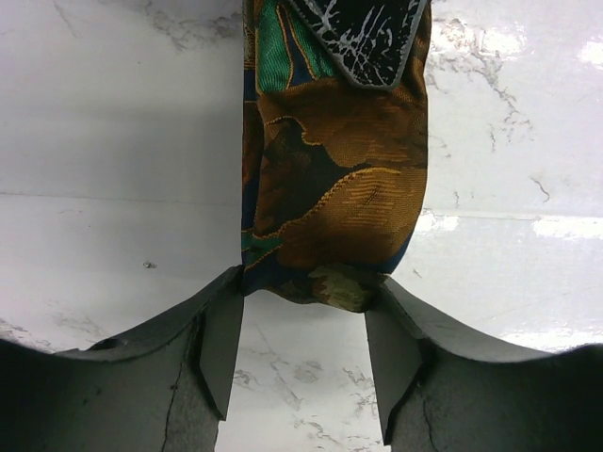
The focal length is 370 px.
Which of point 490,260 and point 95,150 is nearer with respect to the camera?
point 95,150

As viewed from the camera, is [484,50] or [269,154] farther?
[484,50]

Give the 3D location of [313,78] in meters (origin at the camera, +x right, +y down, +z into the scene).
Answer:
(0.002, -0.038, 0.093)

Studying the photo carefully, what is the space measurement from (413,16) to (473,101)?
64 millimetres

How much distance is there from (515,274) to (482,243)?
23mm

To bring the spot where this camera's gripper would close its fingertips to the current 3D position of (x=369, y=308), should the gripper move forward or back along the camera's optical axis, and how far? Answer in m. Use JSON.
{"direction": "back", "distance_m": 0.020}

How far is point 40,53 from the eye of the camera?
122mm

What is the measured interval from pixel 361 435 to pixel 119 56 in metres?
0.197

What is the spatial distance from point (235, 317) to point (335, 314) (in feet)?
0.167

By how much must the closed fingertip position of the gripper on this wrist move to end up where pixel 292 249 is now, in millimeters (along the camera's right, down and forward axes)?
(-3, -12, -40)

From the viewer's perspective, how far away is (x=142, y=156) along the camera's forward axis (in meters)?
0.135

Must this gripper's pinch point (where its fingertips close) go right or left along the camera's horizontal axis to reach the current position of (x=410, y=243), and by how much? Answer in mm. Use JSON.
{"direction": "right", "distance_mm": 45}

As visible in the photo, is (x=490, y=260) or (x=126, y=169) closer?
(x=126, y=169)

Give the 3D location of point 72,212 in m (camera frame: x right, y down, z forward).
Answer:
(-0.090, -0.006, 0.140)

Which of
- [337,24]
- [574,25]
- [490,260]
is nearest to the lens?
[337,24]

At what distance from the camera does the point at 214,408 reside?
0.100 metres

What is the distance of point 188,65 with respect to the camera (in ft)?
0.415

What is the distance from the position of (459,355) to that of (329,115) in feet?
0.213

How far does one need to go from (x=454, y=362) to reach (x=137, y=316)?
138 millimetres

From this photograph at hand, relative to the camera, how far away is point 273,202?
0.105 metres

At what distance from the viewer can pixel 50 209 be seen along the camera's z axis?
0.456 feet

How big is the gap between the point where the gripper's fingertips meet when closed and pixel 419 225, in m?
0.052

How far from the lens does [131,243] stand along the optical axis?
14.6 cm

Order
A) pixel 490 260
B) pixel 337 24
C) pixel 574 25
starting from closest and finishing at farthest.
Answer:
pixel 337 24
pixel 574 25
pixel 490 260

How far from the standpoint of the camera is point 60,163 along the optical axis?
13.4 cm

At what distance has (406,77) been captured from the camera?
0.095 meters

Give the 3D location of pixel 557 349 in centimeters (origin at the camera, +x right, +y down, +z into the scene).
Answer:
(12.2, 5.9, 17.8)
